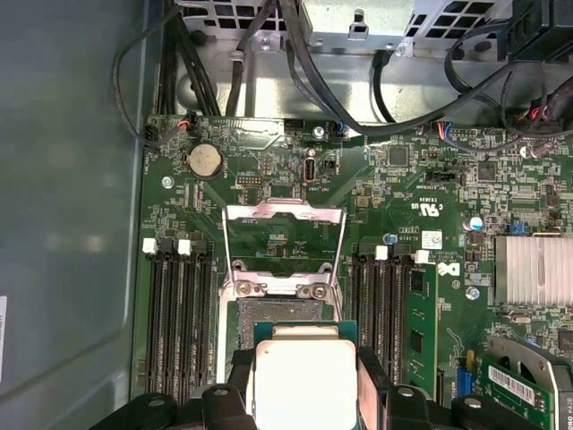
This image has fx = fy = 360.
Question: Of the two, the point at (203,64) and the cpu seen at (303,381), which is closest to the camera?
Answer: the cpu seen at (303,381)

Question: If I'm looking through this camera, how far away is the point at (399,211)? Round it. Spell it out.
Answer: nine inches

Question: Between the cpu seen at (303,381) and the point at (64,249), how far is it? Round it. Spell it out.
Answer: five inches

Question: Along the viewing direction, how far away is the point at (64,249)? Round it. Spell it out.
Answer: six inches

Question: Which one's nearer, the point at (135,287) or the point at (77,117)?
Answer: the point at (77,117)

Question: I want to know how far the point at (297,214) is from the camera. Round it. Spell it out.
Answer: nine inches

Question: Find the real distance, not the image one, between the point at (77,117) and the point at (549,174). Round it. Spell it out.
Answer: eleven inches

